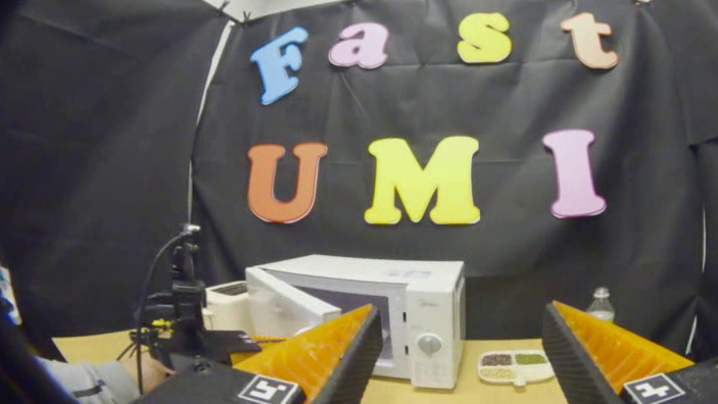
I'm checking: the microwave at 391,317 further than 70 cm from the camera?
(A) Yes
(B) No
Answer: B
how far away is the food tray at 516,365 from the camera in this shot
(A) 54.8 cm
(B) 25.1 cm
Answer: A
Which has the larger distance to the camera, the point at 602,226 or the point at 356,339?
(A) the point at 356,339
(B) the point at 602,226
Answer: B
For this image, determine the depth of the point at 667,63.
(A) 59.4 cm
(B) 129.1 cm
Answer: A
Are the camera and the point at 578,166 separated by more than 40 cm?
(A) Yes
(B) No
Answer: A
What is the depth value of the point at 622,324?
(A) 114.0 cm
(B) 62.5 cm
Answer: B
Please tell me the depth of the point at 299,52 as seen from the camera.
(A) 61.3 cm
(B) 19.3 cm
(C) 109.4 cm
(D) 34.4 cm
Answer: C
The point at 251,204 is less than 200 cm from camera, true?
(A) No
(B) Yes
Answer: B
